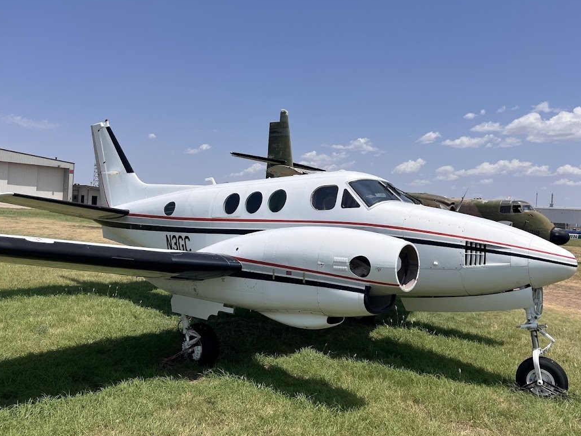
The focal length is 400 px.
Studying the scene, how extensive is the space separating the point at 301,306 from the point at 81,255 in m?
2.62

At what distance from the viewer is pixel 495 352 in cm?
672

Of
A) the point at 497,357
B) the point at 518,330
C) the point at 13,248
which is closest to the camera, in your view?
the point at 13,248

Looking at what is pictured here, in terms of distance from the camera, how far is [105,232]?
33.4 ft

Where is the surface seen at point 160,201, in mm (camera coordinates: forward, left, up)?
(8880, 2826, 359)

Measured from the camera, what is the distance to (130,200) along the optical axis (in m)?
10.4

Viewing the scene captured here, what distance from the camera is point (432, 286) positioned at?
561 cm

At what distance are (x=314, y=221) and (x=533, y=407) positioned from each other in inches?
144

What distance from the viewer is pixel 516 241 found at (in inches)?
197

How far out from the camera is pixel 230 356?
6.22m

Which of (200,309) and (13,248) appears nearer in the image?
(13,248)

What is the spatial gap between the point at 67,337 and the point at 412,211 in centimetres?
574

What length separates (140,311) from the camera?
8.37 m

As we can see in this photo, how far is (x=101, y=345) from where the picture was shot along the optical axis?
6364 millimetres

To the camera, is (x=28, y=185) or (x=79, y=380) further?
(x=28, y=185)

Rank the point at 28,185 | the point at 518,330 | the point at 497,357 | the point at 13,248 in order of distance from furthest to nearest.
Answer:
the point at 28,185 > the point at 518,330 > the point at 497,357 > the point at 13,248

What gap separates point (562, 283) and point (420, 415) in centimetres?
1441

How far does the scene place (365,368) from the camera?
18.8 ft

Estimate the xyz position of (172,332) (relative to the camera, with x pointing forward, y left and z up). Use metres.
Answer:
(7.20, 2.08, -2.02)

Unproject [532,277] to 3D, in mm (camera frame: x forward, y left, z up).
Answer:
(4946, -3066, -755)

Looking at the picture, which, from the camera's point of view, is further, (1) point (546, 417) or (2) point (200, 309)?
(2) point (200, 309)

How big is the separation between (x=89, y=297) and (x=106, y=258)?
5.31 m

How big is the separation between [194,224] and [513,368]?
19.8 ft
